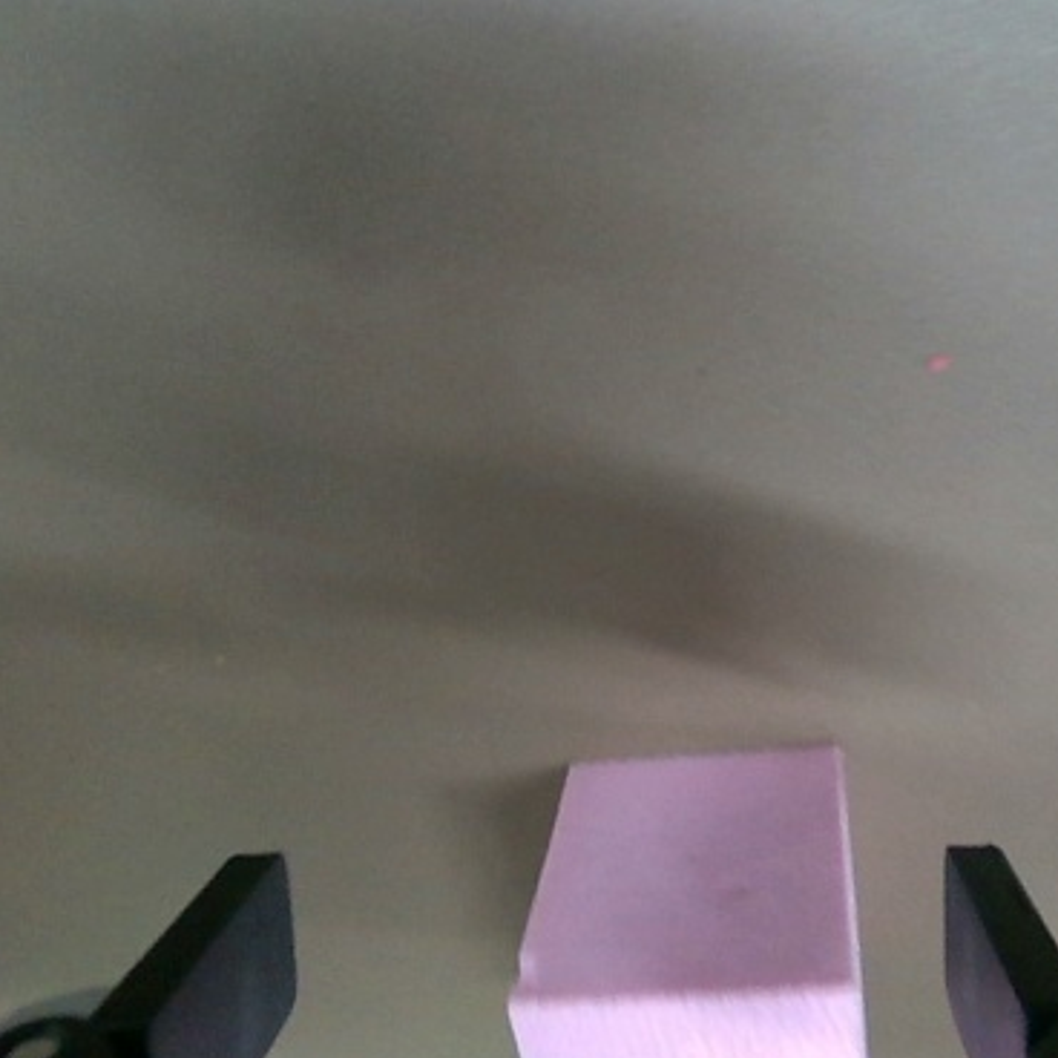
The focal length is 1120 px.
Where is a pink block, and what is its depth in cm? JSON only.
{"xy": [682, 1007], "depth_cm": 17.5}
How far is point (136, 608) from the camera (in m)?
0.231
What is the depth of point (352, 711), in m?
0.238
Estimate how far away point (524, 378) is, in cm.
20.5
